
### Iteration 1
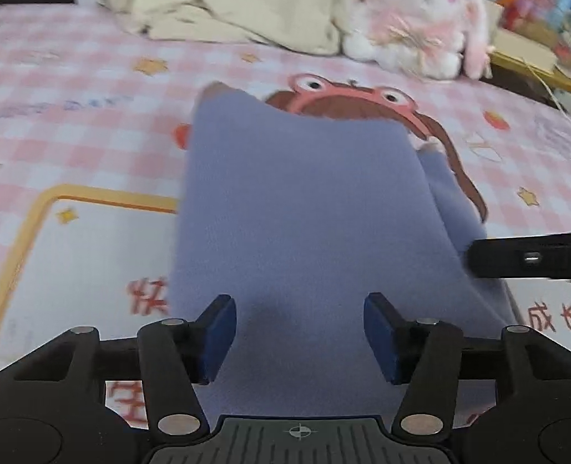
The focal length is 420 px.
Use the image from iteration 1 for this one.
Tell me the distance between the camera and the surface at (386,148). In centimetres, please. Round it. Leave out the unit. 26

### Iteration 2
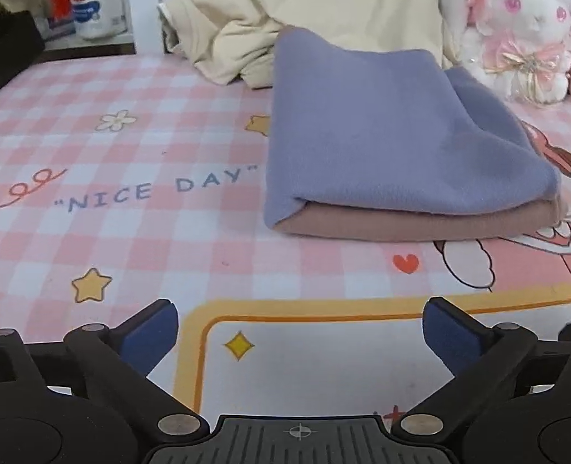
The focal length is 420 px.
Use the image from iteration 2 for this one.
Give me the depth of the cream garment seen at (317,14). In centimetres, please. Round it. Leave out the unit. 40
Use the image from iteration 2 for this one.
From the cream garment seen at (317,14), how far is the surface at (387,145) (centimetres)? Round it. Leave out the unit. 22
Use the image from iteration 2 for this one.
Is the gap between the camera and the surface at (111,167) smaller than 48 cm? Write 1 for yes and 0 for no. 1
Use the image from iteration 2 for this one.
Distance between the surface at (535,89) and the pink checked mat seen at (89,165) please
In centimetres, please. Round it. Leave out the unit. 46
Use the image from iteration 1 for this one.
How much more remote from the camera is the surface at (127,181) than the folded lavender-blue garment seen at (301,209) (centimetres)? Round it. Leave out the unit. 7
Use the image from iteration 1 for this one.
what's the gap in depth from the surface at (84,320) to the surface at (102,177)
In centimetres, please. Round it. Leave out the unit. 7
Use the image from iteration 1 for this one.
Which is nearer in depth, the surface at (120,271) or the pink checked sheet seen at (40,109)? surface at (120,271)
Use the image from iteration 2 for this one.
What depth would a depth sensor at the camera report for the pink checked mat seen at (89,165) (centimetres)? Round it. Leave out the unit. 30
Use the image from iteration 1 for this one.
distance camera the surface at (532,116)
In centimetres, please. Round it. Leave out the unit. 49
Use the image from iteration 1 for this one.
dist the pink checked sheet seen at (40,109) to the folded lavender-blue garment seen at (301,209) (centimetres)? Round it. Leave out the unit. 27
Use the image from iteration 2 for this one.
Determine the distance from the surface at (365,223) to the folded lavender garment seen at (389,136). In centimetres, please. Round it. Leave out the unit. 7
